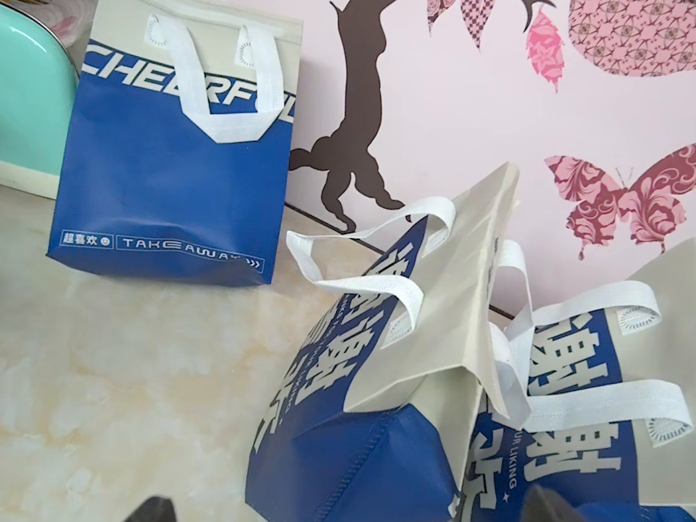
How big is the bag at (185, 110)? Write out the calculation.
Actual size ≈ 26.4 cm
Edge pixels: (157, 277), (204, 1)
Size in the image = √((204 - 157)² + (277 - 1)²) = 280 px
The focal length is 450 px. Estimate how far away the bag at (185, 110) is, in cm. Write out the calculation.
Depth = focal length · actual size / size in the image = 450 · 26.4 / 280 = 42.4 cm
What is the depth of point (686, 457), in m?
0.255
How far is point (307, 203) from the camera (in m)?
0.696
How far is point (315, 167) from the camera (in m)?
0.661
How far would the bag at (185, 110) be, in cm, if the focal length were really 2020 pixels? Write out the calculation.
Depth = focal length · actual size / size in the image = 2020 · 26.4 / 280 = 190.5 cm
